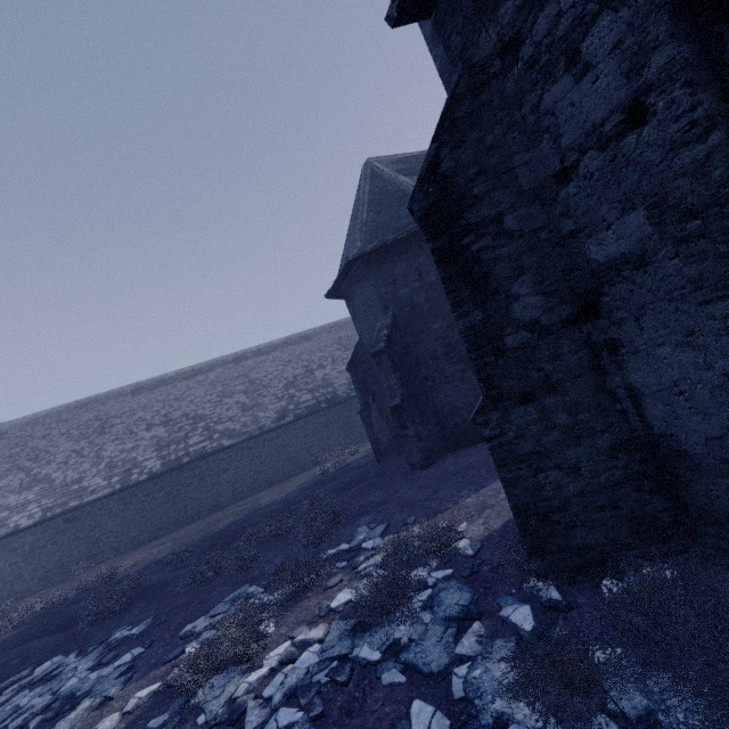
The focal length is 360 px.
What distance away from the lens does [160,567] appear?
1213cm

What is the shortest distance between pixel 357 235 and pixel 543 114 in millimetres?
9716

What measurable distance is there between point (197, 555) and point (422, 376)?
9387 mm

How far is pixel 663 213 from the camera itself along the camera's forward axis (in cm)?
324

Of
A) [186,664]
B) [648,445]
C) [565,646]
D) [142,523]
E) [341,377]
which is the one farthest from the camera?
[341,377]

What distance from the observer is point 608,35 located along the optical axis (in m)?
3.18

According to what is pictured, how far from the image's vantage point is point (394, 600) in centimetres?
466

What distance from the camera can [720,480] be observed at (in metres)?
3.50

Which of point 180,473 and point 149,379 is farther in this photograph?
point 149,379

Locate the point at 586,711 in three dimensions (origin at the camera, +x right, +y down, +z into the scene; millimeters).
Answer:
(1677, 2626, 2760)

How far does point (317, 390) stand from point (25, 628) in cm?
1557

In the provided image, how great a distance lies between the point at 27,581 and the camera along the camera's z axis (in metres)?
16.3

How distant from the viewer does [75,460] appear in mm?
19422

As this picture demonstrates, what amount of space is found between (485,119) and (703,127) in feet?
7.02

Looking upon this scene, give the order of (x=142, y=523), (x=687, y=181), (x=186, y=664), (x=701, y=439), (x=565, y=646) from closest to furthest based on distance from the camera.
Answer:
(x=687, y=181)
(x=565, y=646)
(x=701, y=439)
(x=186, y=664)
(x=142, y=523)

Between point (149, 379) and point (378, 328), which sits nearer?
point (378, 328)

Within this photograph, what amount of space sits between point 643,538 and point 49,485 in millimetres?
23909

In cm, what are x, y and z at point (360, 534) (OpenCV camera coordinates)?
(-9, 376, 805)

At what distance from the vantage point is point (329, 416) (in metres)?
22.2

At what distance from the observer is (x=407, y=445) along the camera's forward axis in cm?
1171

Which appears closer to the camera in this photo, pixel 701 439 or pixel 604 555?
pixel 701 439

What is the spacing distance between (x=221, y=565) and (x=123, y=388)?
65.6 feet

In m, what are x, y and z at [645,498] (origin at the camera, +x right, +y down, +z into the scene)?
(3.11, 1.48, 4.03)
